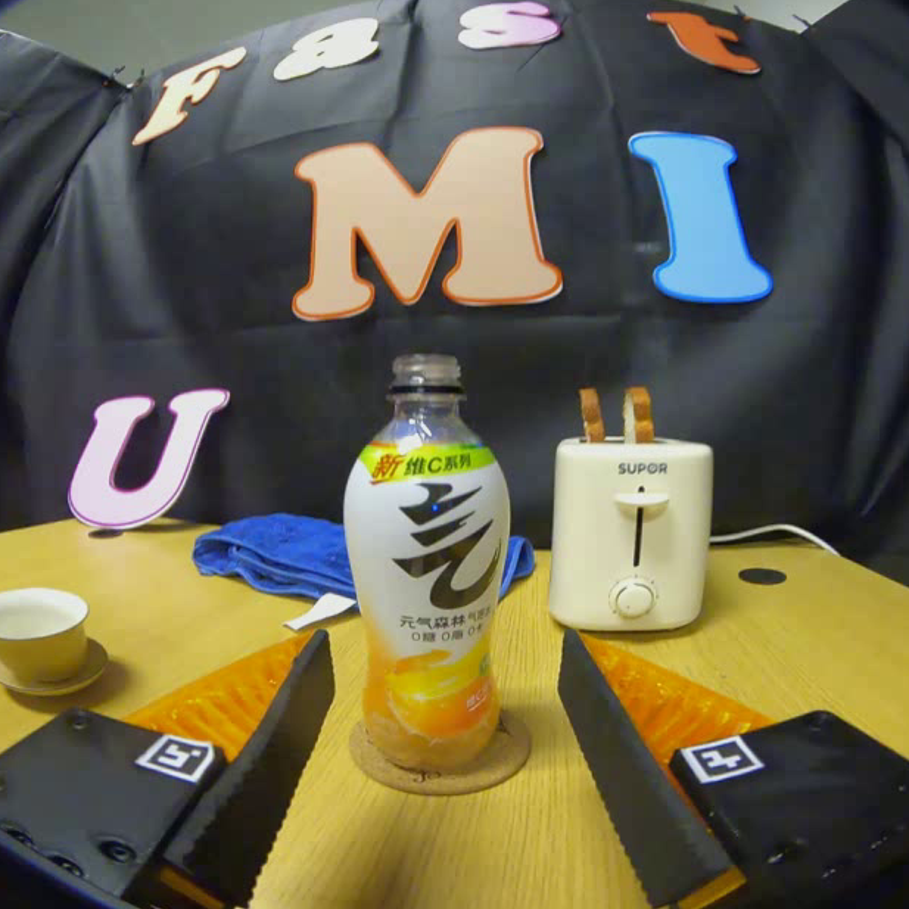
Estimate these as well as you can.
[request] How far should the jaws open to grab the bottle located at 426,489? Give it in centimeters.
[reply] 5.9 cm
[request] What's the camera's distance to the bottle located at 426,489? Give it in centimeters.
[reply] 16.4 cm
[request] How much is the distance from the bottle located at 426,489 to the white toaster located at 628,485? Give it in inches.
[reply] 9.3 in
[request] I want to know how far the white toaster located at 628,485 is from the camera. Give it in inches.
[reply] 13.8 in
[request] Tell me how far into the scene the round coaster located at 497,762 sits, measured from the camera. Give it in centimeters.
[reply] 19.6 cm
